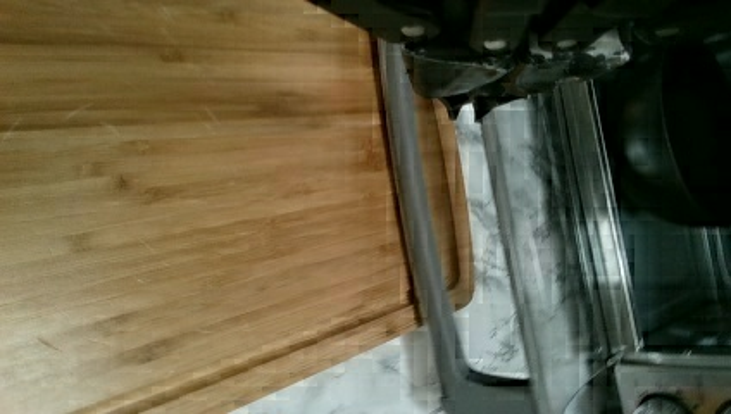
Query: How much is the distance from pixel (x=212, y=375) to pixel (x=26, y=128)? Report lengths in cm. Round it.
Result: 13 cm
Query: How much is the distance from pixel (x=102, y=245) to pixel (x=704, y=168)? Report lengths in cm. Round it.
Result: 45 cm
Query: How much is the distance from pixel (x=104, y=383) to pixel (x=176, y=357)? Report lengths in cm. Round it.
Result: 3 cm
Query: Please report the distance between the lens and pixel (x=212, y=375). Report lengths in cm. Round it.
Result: 24 cm
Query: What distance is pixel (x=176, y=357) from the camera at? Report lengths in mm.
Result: 235 mm
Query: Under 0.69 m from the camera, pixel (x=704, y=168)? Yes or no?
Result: Yes
